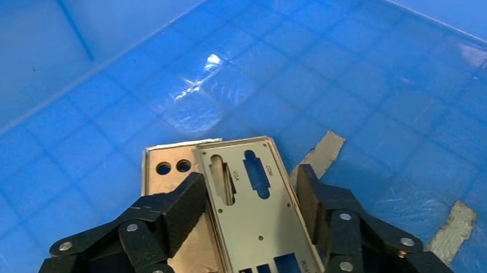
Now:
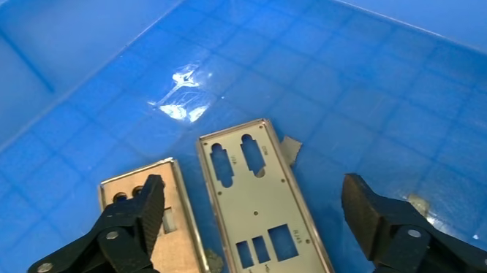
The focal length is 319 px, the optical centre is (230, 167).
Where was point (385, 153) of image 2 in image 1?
[431, 158]
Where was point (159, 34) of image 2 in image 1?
[203, 16]
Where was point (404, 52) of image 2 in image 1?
[455, 59]
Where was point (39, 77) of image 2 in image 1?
[82, 43]
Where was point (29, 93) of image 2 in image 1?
[70, 57]
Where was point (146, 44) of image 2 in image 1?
[189, 23]
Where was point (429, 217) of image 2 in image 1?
[476, 227]
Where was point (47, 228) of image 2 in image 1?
[76, 195]
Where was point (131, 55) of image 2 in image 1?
[173, 33]
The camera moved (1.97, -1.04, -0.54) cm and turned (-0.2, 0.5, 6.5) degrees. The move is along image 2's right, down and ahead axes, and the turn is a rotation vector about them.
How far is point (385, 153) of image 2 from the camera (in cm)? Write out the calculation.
In image 1: (431, 158)
Lens distortion: small
Corrected for the turn = (431, 158) rotated by (0.2, -0.5, -6.5) degrees = (425, 135)
Disparity in x = 425 − 385 = 40 px
Pixels from centre = 425 − 230 = 195 px
Depth = (focal length × move right − pixels from centre × move ahead) / disparity = (319 × 1.97 − 195 × (-0.54)) / 40 = (628.43 − (-105.3)) / 40 = 733.73 / 40 = 18.3 cm
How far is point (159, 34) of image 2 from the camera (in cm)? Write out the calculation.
In image 1: (203, 16)
Lens distortion: small
Corrected for the turn = (203, 16) rotated by (0.2, -0.5, -6.5) degrees = (183, 19)
Disparity in x = 183 − 159 = 24 px
Pixels from centre = 183 − 230 = -47 px
Depth = (focal length × move right − pixels from centre × move ahead) / disparity = (319 × 1.97 − (-47) × (-0.54)) / 24 = (628.43 − 25.38) / 24 = 603.05 / 24 = 25.1 cm
